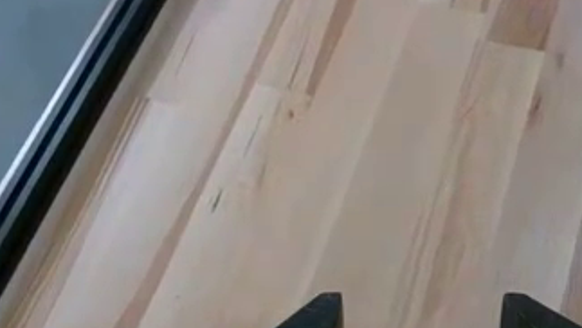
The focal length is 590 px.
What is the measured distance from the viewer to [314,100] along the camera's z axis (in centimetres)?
38.6

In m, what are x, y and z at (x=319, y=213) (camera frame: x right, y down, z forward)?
(0.018, 0.030, 0.348)

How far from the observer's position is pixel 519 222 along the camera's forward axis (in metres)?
0.313

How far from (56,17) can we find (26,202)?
5.017ft

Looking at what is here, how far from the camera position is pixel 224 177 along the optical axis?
1.234ft

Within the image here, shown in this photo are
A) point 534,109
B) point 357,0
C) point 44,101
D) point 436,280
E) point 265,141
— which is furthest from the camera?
point 44,101

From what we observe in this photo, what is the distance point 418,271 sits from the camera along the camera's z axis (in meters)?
0.316

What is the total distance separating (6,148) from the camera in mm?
1599

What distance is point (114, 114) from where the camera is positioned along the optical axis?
42.2 centimetres

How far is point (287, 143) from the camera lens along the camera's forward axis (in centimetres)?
37.7

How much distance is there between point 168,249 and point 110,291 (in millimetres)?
41

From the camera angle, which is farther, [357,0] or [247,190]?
[357,0]

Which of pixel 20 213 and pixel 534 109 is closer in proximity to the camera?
pixel 534 109

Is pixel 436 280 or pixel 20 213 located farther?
pixel 20 213

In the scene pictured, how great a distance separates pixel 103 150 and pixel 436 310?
0.796ft

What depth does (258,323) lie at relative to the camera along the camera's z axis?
1.071 ft

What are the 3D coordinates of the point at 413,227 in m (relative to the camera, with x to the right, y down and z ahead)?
(0.071, 0.037, 0.328)

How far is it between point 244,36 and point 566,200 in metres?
0.244

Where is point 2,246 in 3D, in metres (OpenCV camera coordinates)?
(-0.173, 0.051, 0.379)

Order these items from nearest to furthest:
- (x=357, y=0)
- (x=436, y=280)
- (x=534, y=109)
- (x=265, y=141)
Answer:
(x=436, y=280) < (x=534, y=109) < (x=265, y=141) < (x=357, y=0)

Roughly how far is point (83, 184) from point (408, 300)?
224 millimetres

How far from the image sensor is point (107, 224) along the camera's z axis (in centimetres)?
38.2

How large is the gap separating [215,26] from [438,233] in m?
0.223
